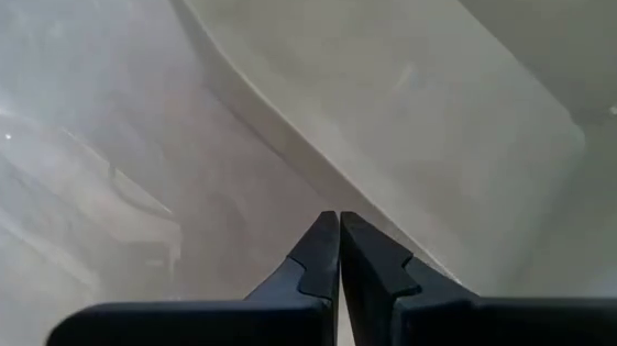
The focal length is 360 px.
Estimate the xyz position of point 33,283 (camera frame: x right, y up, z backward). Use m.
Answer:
(-0.102, -0.041, -0.133)

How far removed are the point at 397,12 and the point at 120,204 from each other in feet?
0.515

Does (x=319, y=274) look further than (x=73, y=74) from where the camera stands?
No

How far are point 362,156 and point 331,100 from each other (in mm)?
30

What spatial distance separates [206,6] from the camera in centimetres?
16.0

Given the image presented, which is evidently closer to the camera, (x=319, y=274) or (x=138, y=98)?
(x=319, y=274)

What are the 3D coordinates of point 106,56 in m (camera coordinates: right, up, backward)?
(-0.085, 0.049, -0.149)

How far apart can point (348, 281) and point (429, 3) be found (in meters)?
0.157

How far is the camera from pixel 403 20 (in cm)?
17.9

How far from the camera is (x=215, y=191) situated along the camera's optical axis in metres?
0.150

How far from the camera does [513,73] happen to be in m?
0.186

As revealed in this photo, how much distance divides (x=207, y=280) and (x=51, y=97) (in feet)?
0.319

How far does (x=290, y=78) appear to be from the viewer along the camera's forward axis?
0.164 meters

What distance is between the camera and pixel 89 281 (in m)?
0.136

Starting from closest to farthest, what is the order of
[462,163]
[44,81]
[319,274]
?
[319,274] < [44,81] < [462,163]

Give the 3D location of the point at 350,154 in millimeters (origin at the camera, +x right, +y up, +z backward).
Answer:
(19, 9, -165)

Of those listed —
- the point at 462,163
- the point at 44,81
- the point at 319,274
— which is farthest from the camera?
the point at 462,163

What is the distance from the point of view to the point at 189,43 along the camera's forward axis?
0.514 feet

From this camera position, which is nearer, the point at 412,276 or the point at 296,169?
the point at 412,276

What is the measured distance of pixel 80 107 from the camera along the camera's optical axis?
5.68 inches

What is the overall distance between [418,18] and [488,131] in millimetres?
68

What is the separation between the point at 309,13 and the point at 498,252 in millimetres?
146

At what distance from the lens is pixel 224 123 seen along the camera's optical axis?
155mm
